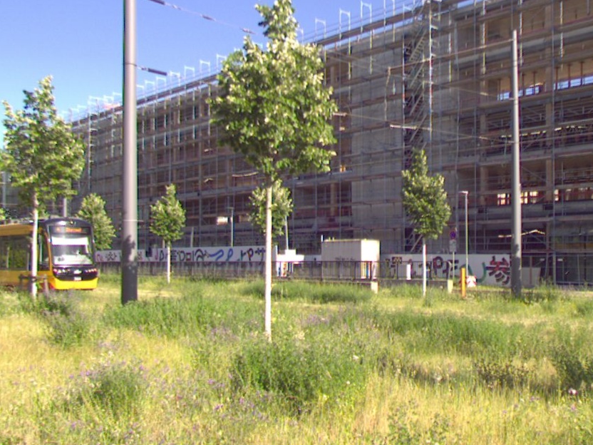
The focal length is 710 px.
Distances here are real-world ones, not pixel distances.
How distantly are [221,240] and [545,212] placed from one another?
3833 cm

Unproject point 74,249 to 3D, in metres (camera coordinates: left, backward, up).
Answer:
(10.23, -34.26, -1.24)

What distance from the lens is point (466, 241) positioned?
53.5m

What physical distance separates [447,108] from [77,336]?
46973 millimetres

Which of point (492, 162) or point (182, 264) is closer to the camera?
point (492, 162)

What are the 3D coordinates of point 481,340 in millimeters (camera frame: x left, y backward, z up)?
(-3004, -11220, -1852)

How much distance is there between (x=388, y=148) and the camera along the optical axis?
190 feet

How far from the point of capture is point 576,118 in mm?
50333

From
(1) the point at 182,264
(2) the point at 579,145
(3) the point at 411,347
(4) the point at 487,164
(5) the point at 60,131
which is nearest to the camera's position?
(3) the point at 411,347

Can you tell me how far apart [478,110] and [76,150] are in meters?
36.1

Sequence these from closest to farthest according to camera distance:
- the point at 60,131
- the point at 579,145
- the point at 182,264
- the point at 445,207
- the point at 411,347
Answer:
the point at 411,347 → the point at 60,131 → the point at 445,207 → the point at 579,145 → the point at 182,264

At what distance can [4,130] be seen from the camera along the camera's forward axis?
64.3 feet

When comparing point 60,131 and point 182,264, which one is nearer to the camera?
point 60,131

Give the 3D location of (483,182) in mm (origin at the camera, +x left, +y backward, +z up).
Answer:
(-13458, -49999, 2783)

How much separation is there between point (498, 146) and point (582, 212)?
12865 mm

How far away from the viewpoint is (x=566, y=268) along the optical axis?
49.4m

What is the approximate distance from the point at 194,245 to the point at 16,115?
2404 inches

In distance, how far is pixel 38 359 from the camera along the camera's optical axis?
8.71 m

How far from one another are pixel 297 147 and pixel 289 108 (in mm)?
625

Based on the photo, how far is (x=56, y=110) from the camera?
19516mm

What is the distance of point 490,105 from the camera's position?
1900 inches

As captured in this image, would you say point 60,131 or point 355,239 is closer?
point 60,131

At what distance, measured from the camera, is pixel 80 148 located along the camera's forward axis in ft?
64.3
